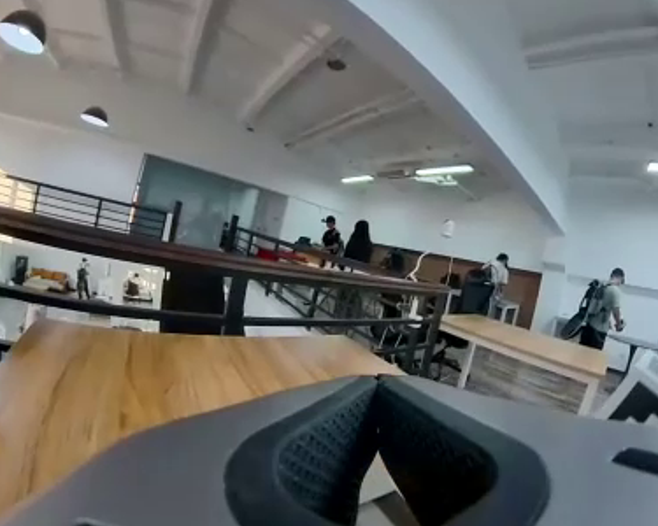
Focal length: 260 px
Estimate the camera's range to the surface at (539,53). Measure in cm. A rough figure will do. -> Somewhere near 173 cm.
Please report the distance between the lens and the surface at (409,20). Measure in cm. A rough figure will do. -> Around 117 cm.
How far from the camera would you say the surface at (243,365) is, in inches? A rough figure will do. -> That's 30 in.
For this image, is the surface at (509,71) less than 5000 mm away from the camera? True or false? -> true
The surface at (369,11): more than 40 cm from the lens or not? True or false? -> true
